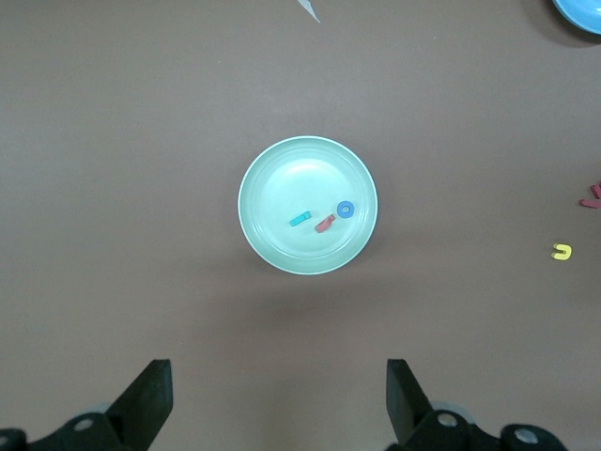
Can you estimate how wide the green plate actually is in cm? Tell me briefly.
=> Something like 19.7 cm.
